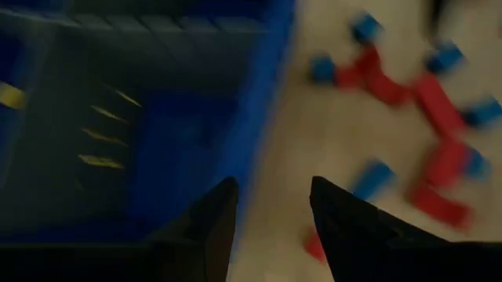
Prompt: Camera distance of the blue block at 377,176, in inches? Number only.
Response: 12.9

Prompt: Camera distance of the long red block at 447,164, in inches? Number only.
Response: 11.9

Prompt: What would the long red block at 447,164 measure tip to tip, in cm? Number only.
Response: 6.5

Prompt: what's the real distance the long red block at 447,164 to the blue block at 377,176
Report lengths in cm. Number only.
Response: 7.9

